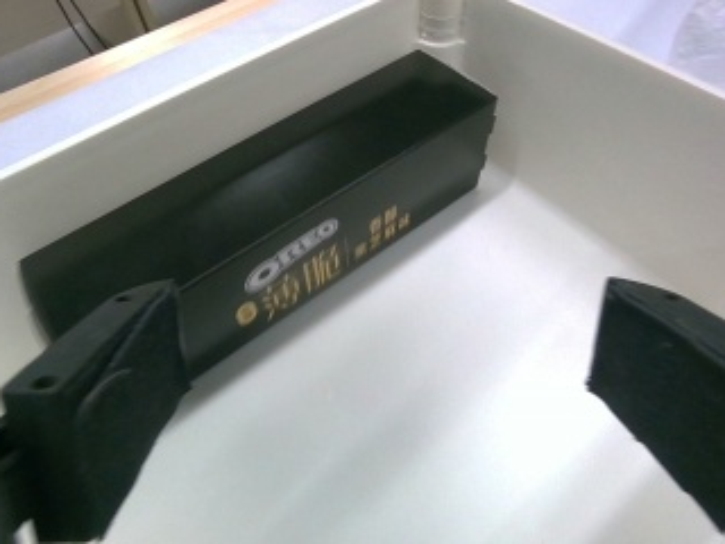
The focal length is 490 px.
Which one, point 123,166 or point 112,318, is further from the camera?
point 123,166

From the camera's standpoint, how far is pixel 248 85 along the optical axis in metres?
0.185

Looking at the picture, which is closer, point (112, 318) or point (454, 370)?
point (112, 318)

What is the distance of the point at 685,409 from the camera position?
0.246 feet

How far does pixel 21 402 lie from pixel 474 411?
0.503 ft

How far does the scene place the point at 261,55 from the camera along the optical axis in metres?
0.183

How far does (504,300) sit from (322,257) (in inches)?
3.08

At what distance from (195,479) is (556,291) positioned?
16.0 centimetres

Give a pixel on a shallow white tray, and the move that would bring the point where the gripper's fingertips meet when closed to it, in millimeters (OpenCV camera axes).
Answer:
[563, 125], offset (80, -69, 96)

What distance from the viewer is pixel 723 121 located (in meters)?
0.162

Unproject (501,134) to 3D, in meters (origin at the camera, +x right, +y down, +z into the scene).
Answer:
(0.066, -0.066, 0.239)

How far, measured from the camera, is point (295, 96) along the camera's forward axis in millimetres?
201

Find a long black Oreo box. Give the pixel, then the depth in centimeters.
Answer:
(291, 227), 16.9 centimeters

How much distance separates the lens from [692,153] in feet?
0.573

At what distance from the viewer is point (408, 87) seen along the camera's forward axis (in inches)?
8.20

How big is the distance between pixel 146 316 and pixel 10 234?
119mm

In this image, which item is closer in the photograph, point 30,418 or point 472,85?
point 30,418

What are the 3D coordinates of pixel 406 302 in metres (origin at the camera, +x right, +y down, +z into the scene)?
(0.018, 0.013, 0.209)

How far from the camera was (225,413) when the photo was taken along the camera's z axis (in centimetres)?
18.4
